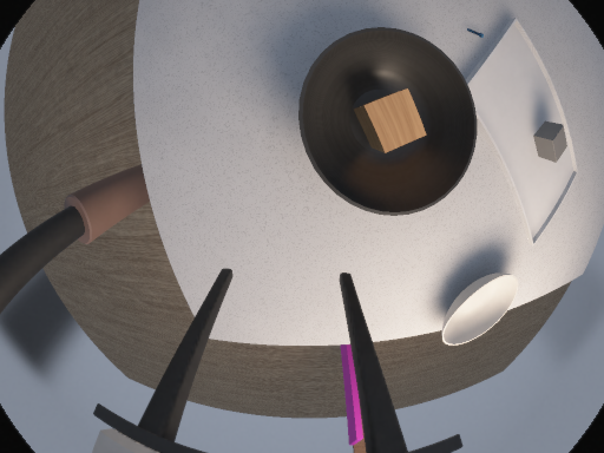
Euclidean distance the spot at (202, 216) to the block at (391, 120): 21 centimetres
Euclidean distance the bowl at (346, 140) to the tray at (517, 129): 24 centimetres
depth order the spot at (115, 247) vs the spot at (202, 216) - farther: the spot at (115, 247)
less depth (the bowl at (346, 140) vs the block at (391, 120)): the block
